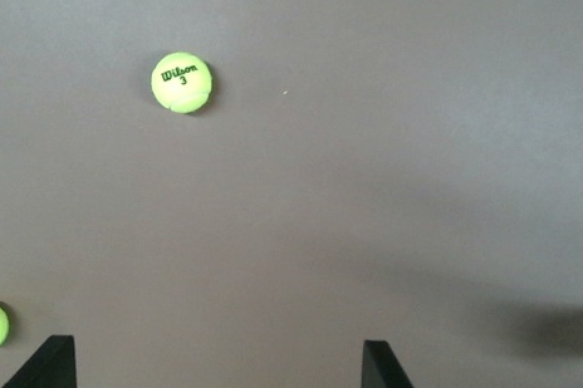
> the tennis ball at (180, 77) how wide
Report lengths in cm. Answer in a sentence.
It measures about 6.7 cm.
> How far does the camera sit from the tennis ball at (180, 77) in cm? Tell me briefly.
Looks like 54.1 cm.
